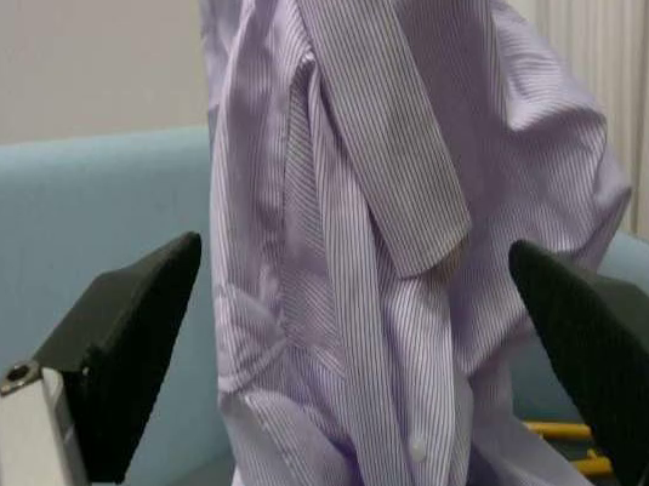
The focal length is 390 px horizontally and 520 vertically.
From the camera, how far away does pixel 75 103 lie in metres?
0.58

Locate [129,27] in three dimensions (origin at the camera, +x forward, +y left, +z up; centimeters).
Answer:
(61.2, 30.6, 25.3)

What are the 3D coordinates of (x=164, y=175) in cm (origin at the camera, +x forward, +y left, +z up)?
(42.7, 17.5, 5.5)

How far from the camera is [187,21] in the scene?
660 mm

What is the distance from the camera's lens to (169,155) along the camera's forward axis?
0.42 metres

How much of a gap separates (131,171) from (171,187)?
1.64 inches

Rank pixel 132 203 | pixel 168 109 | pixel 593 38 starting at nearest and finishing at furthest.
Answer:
pixel 132 203 → pixel 168 109 → pixel 593 38

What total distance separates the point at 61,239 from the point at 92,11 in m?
0.31

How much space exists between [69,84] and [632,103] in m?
1.06

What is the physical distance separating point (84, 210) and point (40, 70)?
0.841ft

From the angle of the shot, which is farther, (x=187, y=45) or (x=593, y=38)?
(x=593, y=38)

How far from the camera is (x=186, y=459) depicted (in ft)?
1.65

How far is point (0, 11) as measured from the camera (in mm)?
526

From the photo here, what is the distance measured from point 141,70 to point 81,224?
28.1 centimetres

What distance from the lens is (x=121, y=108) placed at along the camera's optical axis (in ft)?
2.00

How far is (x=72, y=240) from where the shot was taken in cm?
42.3

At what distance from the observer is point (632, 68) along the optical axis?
823 millimetres

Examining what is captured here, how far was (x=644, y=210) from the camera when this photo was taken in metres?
0.88

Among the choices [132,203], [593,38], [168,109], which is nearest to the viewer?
[132,203]

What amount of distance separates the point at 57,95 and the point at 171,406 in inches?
14.84

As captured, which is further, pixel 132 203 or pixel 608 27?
pixel 608 27

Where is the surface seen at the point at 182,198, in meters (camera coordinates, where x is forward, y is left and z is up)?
(0.445, 0.161, 0.038)
